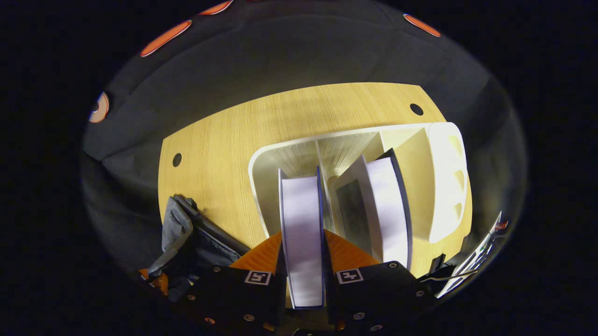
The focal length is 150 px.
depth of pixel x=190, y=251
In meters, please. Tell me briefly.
Estimated at 0.278 m.
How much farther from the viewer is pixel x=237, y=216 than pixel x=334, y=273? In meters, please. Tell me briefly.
0.299 m behind.
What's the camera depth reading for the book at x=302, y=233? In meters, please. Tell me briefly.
0.120 m from the camera.
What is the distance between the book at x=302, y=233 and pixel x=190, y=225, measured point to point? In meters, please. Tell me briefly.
About 0.380 m.
